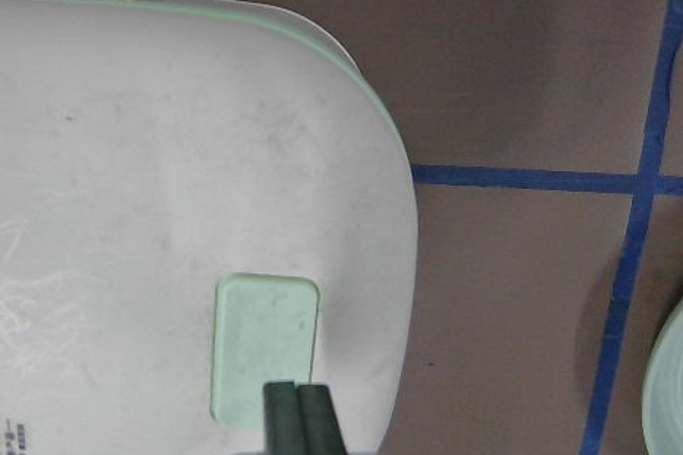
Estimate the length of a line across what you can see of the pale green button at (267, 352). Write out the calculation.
True size ~ 2.5 cm
Edge pixels: (214, 349), (311, 355)
Size in pixels = sqrt((311 - 214)**2 + (355 - 349)**2) = 97 px
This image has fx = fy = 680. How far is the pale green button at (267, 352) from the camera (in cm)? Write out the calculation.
Depth = focal length * true size / size in pixels = 680 * 2.5 / 97 = 17.5 cm
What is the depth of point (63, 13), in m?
0.169
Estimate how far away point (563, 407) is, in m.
0.374
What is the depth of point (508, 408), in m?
0.378
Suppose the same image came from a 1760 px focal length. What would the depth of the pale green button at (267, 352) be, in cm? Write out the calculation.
Depth = focal length * true size / size in pixels = 1760 * 2.5 / 97 = 45.4 cm
